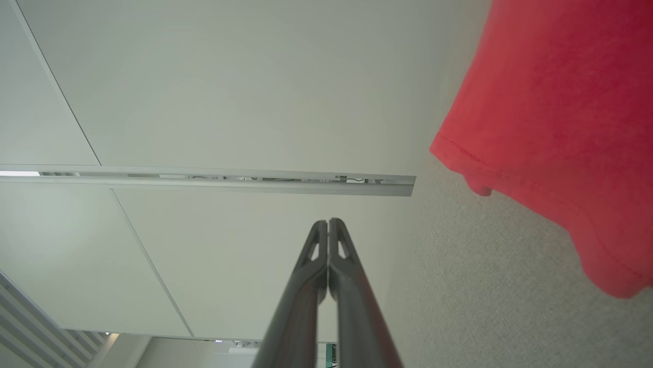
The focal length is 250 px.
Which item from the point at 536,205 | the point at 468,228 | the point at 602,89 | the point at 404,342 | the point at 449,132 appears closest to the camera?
the point at 602,89

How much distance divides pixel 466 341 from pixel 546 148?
8.32 inches

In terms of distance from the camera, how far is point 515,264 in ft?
0.631

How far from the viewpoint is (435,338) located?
311mm

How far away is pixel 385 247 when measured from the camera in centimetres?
90.8

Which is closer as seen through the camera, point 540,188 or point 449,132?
point 540,188

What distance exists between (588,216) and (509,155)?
0.049 m

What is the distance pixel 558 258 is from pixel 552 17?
0.138 m

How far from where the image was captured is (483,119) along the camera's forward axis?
15.8 centimetres

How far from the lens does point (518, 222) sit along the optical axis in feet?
0.624

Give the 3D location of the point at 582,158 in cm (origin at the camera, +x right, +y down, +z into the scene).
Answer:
(11.4, -2.0, 10.7)

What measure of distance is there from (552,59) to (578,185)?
6.0cm

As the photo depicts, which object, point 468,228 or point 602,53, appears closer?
point 602,53

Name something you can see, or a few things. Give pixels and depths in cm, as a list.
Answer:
- stitched hem [536, 186]: 13.7 cm

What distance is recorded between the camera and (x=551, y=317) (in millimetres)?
160

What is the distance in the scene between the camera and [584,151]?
10.6cm

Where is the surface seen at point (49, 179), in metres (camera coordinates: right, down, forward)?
(-0.791, -0.067, 0.683)

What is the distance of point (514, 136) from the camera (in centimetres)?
13.8
